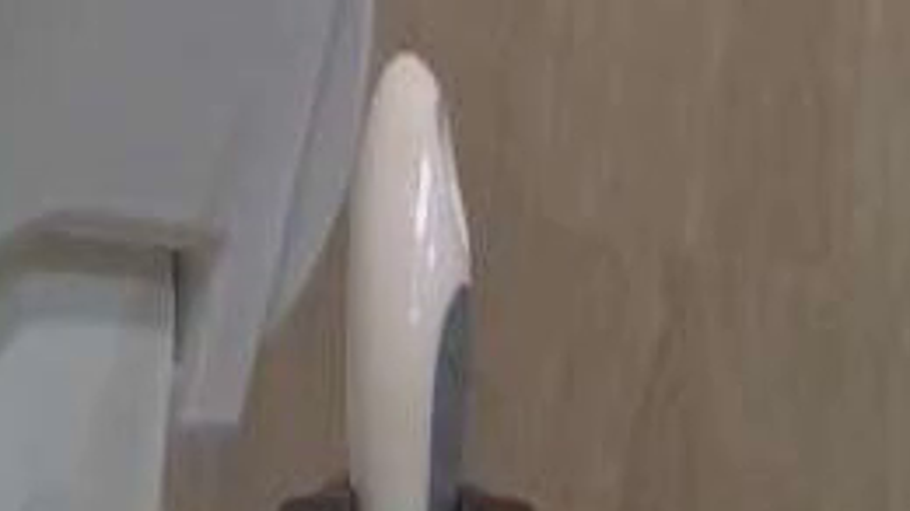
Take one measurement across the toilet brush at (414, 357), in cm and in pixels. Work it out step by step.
True size ≈ 2.1 cm
Endpoints: (348, 357), (467, 357)
Size in the image = 467 - 348 = 119 px
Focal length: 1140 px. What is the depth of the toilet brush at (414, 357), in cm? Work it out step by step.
Depth = focal length * true size / size in the image = 1140 * 2.1 / 119 = 20.1 cm
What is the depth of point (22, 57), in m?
0.25
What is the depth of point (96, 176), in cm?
26.7
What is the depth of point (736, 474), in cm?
54.9
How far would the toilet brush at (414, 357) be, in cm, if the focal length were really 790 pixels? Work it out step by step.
Depth = focal length * true size / size in the image = 790 * 2.1 / 119 = 13.9 cm
